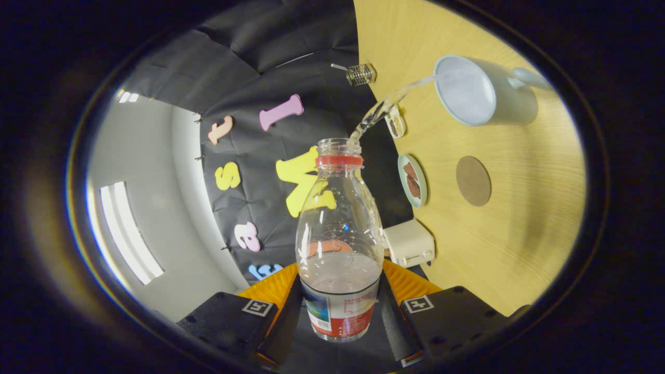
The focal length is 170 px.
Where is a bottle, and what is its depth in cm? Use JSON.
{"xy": [340, 230], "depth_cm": 9.2}
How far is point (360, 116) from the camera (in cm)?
74.4
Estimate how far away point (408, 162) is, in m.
0.536
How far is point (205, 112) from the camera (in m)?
0.959
